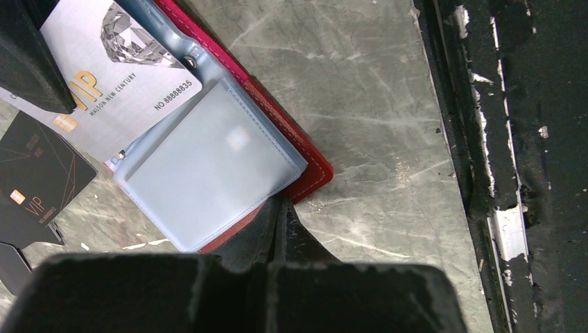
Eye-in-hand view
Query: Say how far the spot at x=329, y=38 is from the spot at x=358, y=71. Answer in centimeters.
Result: 1.6 cm
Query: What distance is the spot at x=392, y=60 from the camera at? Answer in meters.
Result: 0.110 m
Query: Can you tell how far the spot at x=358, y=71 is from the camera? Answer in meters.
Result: 0.115 m
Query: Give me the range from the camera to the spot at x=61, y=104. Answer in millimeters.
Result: 132 mm
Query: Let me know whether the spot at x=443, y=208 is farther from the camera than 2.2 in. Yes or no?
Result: Yes
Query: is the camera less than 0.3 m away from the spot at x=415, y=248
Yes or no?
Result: Yes
